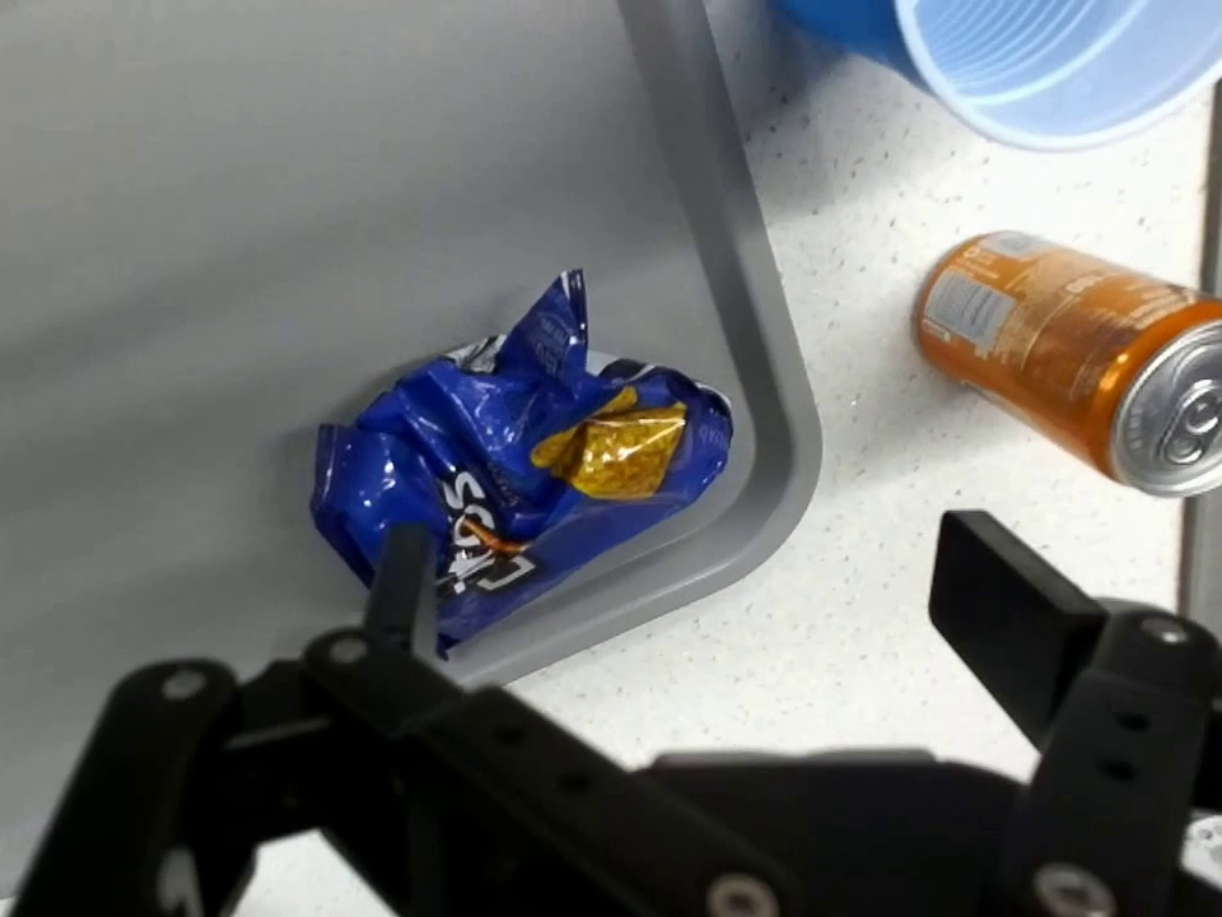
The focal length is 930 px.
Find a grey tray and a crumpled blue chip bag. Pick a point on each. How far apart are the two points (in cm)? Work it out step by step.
Grey tray: at (70, 320), depth ~ 30.1 cm
Crumpled blue chip bag: at (514, 460), depth ~ 28.2 cm
Gap in the image plane ~ 15.1 cm
Depth gap = 30.1 - 28.2 = 1.9 cm
Straight-line distance = sqrt(gap in the image plane**2 + depth gap**2) = sqrt(15.1**2 + 1.9**2) = 15.2 cm
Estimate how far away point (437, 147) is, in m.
0.295
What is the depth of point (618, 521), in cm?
31.3
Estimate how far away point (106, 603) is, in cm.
34.6
